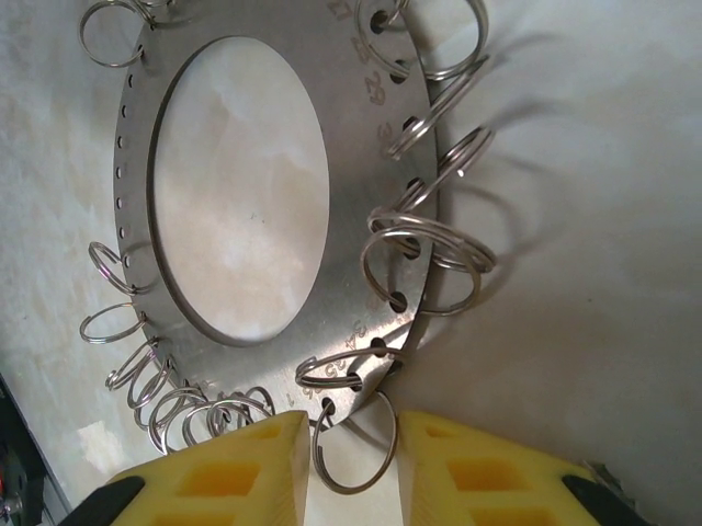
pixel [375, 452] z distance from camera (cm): 10.0
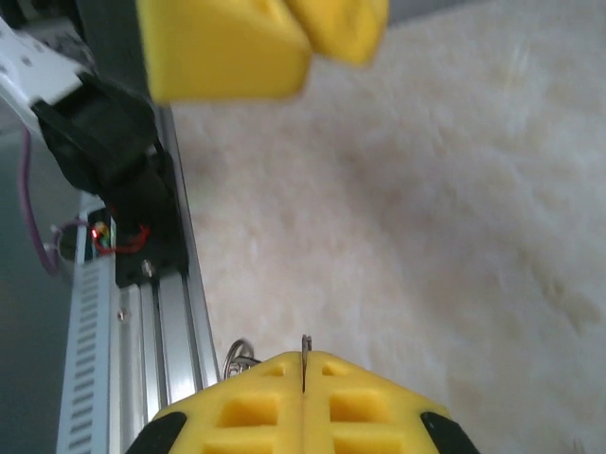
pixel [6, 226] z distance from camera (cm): 44.6
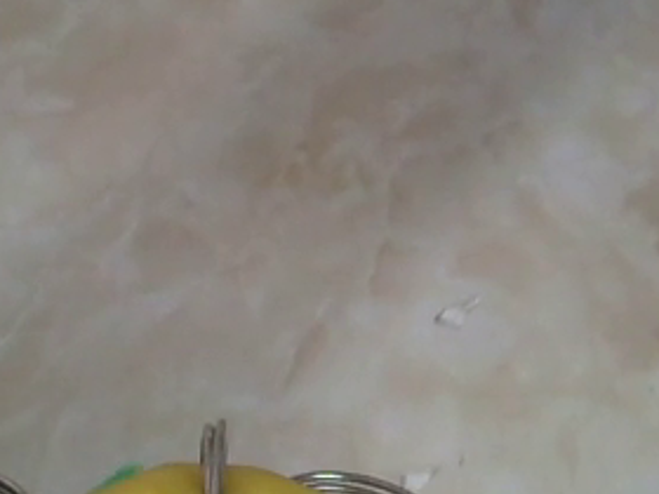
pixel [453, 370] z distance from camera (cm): 28.2
